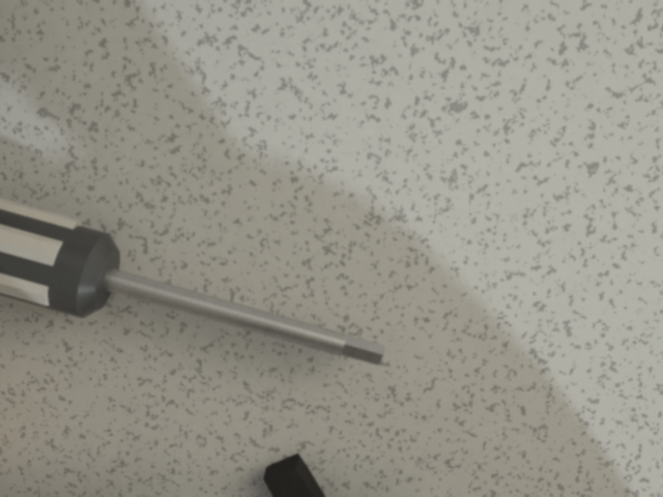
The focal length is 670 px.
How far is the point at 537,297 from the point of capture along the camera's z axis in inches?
6.74

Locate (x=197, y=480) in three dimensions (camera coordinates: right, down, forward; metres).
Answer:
(-0.039, 0.067, 0.192)

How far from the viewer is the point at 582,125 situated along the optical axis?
159mm

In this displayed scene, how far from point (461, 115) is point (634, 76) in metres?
0.040

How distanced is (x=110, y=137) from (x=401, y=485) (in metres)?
0.123

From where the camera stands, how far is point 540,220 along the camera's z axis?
0.544ft

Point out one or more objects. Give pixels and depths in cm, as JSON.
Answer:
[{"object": "screwdriver", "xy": [63, 266], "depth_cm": 15.2}]

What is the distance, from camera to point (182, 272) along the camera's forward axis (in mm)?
174

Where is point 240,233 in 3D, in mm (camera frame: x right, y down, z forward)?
(-23, -4, 170)

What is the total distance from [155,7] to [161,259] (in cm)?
6.2

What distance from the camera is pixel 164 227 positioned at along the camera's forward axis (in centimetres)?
17.1

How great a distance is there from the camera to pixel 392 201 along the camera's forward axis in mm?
166

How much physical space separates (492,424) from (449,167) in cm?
7.1

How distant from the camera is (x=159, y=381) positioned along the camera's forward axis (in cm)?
18.3

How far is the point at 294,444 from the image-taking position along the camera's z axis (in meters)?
0.187
